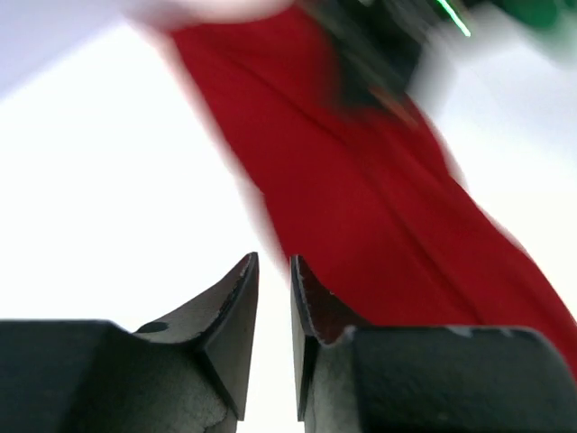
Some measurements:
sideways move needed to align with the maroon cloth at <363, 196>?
Maybe 85 millimetres to the right.

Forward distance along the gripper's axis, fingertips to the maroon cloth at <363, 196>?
The maroon cloth at <363, 196>: 179 millimetres.

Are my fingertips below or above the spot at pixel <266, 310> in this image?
In the image, the fingertips are above the spot at pixel <266, 310>.

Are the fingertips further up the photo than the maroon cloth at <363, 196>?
No.

